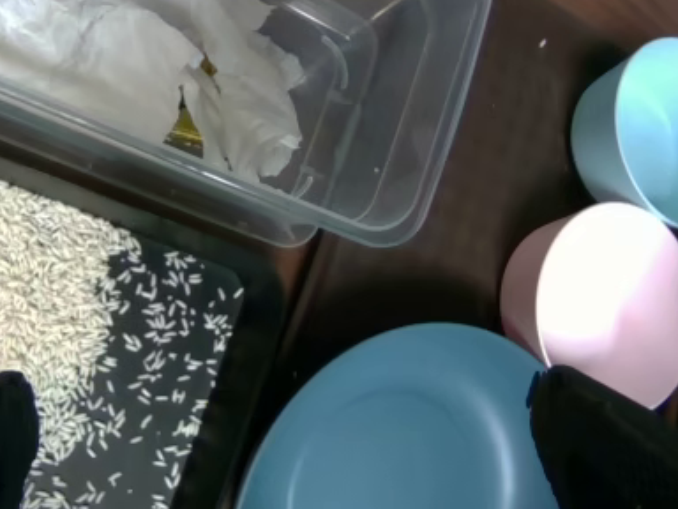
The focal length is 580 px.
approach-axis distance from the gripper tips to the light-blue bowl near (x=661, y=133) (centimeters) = 30.1
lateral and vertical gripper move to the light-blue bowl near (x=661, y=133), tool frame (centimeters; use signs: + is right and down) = (+26.3, +6.0)
